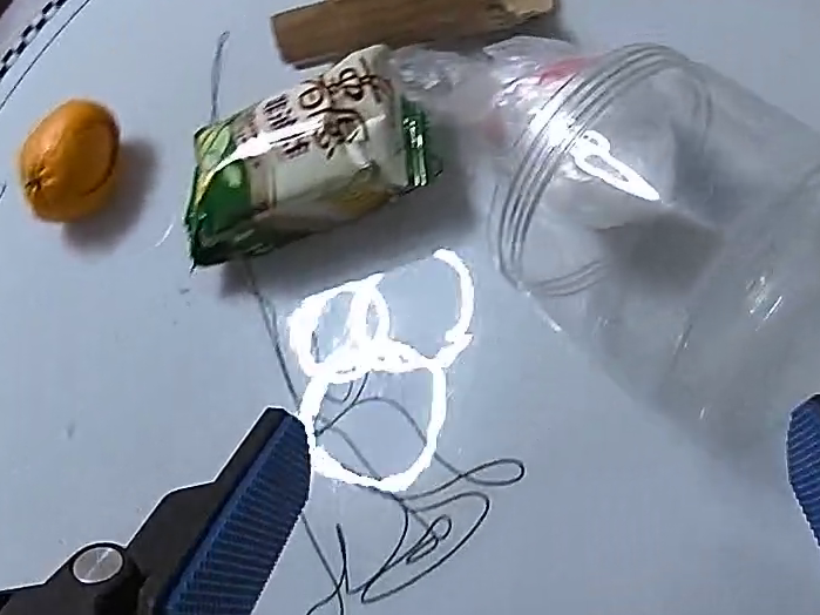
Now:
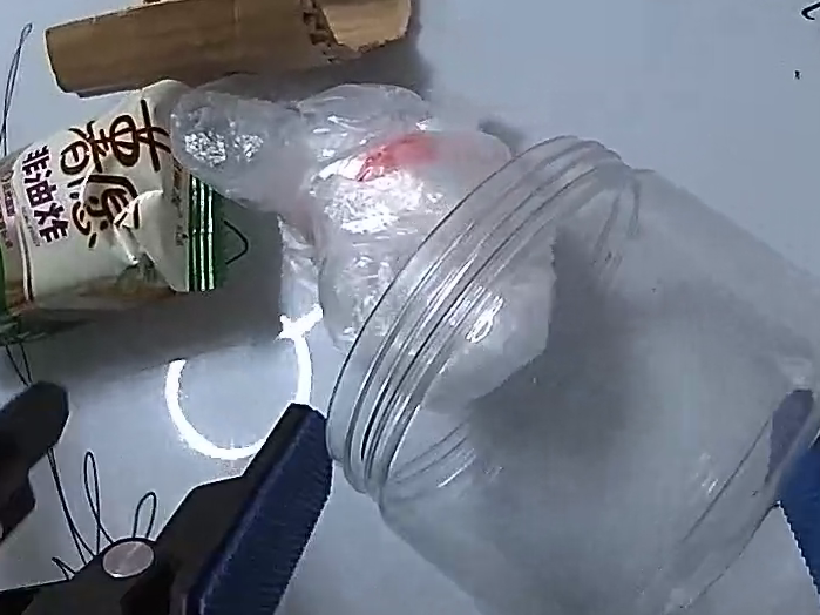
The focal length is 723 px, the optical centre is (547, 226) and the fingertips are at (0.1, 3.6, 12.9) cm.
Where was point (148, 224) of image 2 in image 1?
[374, 140]
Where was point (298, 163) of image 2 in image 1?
[489, 87]
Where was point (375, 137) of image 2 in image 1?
[544, 64]
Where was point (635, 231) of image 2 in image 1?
[711, 115]
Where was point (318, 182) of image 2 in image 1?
[506, 96]
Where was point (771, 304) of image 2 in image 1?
[790, 147]
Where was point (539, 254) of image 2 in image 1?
[628, 114]
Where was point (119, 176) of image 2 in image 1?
[348, 108]
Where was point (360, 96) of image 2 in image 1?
[528, 43]
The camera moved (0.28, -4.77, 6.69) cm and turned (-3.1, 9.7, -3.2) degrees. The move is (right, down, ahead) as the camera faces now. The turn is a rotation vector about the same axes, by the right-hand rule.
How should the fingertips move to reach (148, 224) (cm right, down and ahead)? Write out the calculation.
Same point in image 1: (374, 140)
Lens distortion: large, but it has little effect on this depth
With the camera's turn undone = (374, 140) rotated by (3.1, -9.7, 3.2) degrees = (242, 80)
Disparity in y = 80 - 224 = -144 px
Pixels from centre = 80 - 226 = -146 px
Depth = (focal length * move down - pixels from centre * move ahead) / disparity = (723 * (-4.77) - (-146) * 6.69) / (-144) = (-3448.71 - (-976.74)) / (-144) = -2471.97 / (-144) = 17.2 cm
Right of the camera ~ -10.7 cm
Down from the camera ~ 0.0 cm
From the fingertips = (right, down, depth) - fingertips = (-10.7, 0.0, 17.2) - (0.1, 3.6, 12.9) = (-10.8, -3.6, 4.3) cm
If I closed now, would that point be between the fingertips? no
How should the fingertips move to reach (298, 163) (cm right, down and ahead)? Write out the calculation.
Same point in image 1: (489, 87)
Lens distortion: small
With the camera's turn undone = (489, 87) rotated by (3.1, -9.7, 3.2) degrees = (371, 35)
Disparity in y = 35 - 163 = -128 px
Pixels from centre = 35 - 226 = -191 px
Depth = (focal length * move down - pixels from centre * move ahead) / disparity = (723 * (-4.77) - (-191) * 6.69) / (-128) = (-3448.71 - (-1277.79)) / (-128) = -2170.92 / (-128) = 17.0 cm
Right of the camera ~ -6.1 cm
Down from the camera ~ -1.5 cm
From the fingertips = (right, down, depth) - fingertips = (-6.1, -1.5, 17.0) - (0.1, 3.6, 12.9) = (-6.2, -5.1, 4.1) cm
If I closed now, would that point be between the fingertips? no
